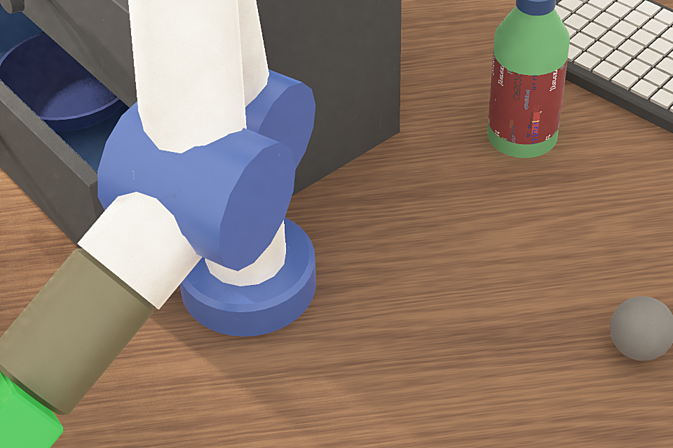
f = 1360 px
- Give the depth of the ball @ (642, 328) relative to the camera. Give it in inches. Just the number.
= 36.5
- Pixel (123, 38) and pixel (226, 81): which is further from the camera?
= pixel (123, 38)
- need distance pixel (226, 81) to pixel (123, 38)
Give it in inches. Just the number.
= 8.3
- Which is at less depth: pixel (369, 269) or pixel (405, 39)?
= pixel (369, 269)
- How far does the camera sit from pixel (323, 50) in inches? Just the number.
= 39.6
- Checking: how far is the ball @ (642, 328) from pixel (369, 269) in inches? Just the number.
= 8.3
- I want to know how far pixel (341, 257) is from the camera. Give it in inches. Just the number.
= 40.7
